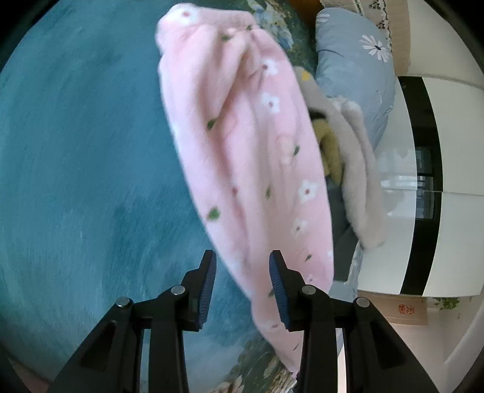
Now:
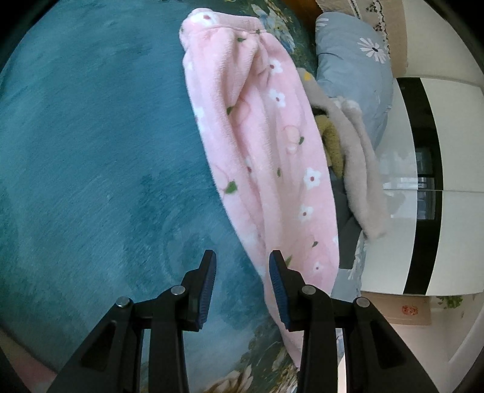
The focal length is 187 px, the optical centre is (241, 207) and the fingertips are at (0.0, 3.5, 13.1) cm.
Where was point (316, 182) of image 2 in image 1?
[311, 194]
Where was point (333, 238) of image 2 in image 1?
[328, 252]
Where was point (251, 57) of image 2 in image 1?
[239, 58]
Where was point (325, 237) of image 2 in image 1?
[319, 251]
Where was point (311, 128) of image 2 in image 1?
[308, 135]
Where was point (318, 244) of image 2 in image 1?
[312, 257]
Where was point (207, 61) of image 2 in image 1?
[183, 67]
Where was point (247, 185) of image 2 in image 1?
[231, 210]
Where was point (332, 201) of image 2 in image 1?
[328, 214]
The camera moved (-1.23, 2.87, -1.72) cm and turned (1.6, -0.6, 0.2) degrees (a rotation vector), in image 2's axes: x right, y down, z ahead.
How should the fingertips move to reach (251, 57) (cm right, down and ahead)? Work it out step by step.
Match in image 1: (239, 58)
Lens distortion: too large to triangulate
Depth by eye ≈ 15.3 cm
Right of the camera ≈ 1.1 cm
Down from the camera ≈ -16.1 cm
Offset = (right, down, depth) − fingertips = (1.1, -16.1, 15.3) − (0.0, 3.5, 13.1) = (1.1, -19.6, 2.2) cm
Would the fingertips close on that exact spot? no
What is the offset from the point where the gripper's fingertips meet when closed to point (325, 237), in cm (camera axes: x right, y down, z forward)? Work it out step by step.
Match in image 1: (319, 251)
Lens distortion: too large to triangulate
Depth by eye ≈ 30.0 cm
Right of the camera ≈ 14.7 cm
Down from the camera ≈ 5.3 cm
Offset = (right, down, depth) − fingertips = (14.7, 5.3, 30.0) − (0.0, 3.5, 13.1) = (14.7, 1.8, 16.9) cm
Would the fingertips close on that exact spot? no
